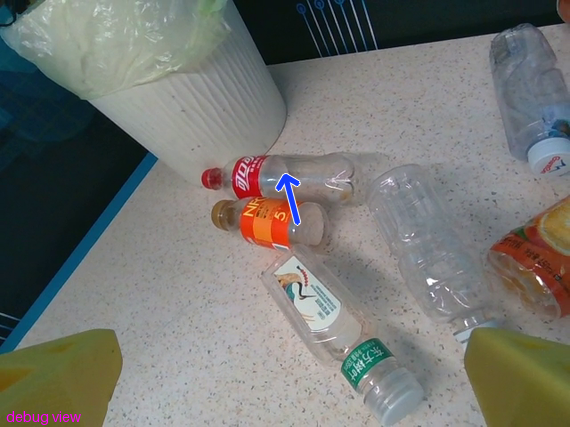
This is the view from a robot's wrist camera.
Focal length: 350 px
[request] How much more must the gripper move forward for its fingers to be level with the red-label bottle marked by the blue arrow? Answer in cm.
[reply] About 31.8 centimeters
